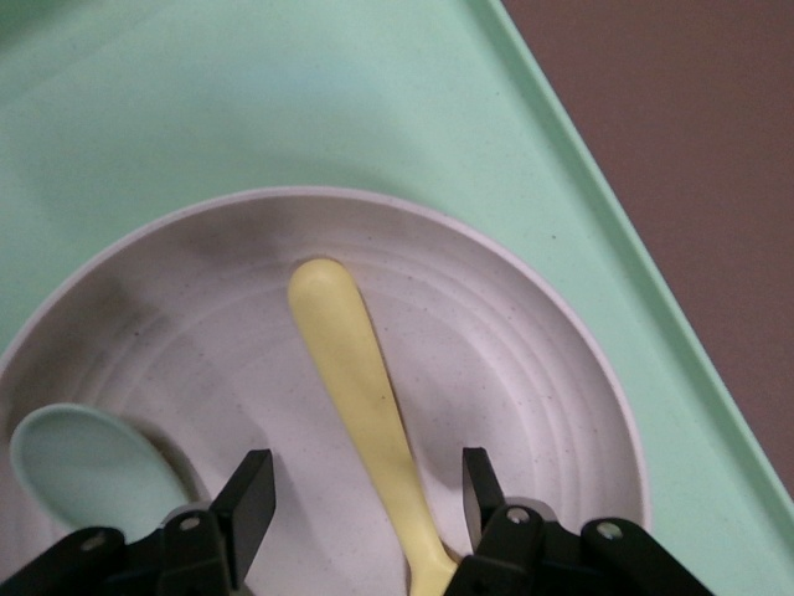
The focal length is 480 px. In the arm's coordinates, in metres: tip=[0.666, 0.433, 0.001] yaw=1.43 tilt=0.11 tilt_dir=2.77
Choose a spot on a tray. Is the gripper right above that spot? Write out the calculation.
Tray: at (147, 108)
Where the gripper would land: (368, 474)
Gap right in the image ≈ -0.071 m
Gap up in the image ≈ 0.124 m
Image right, in the arm's axes = (cos(yaw), sin(yaw)) = (cos(1.43), sin(1.43)) = (0.140, 0.990)
Image up, in the arm's axes = (-sin(yaw), cos(yaw)) = (-0.990, 0.140)
Move = gap right * image right + gap up * image up = -0.071 * (0.140, 0.990) + 0.124 * (-0.990, 0.140) = (-0.133, -0.053) m
Target = tip + move = (0.666, 0.433) + (-0.133, -0.053) = (0.533, 0.380) m
Length of the move = sqrt((-0.133)^2 + (-0.053)^2) = 0.143 m
Lined up (within 0.02 m)? 0.143 >= 0.02, so no
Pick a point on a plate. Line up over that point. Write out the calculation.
Plate: at (171, 335)
Where the gripper would land: (368, 474)
Gap right in the image ≈ -0.060 m
Gap up in the image ≈ 0.050 m
Image right, in the arm's axes = (cos(yaw), sin(yaw)) = (cos(1.43), sin(1.43)) = (0.140, 0.990)
Image up, in the arm's axes = (-sin(yaw), cos(yaw)) = (-0.990, 0.140)
Move = gap right * image right + gap up * image up = -0.060 * (0.140, 0.990) + 0.050 * (-0.990, 0.140) = (-0.058, -0.052) m
Target = tip + move = (0.666, 0.433) + (-0.058, -0.052) = (0.608, 0.381) m
Length of the move = sqrt((-0.058)^2 + (-0.052)^2) = 0.078 m
Lined up already (within 0.02 m)? 0.078 >= 0.02, so no
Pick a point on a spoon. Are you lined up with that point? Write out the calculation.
Spoon: at (89, 468)
Where the gripper would land: (368, 474)
Gap right in the image ≈ -0.084 m
Gap up in the image ≈ 0.010 m
Image right, in the arm's axes = (cos(yaw), sin(yaw)) = (cos(1.43), sin(1.43)) = (0.140, 0.990)
Image up, in the arm's axes = (-sin(yaw), cos(yaw)) = (-0.990, 0.140)
Move = gap right * image right + gap up * image up = -0.084 * (0.140, 0.990) + 0.010 * (-0.990, 0.140) = (-0.022, -0.082) m
Target = tip + move = (0.666, 0.433) + (-0.022, -0.082) = (0.644, 0.351) m
Length of the move = sqrt((-0.022)^2 + (-0.082)^2) = 0.085 m
Lined up (within 0.02 m)? 0.085 >= 0.02, so no
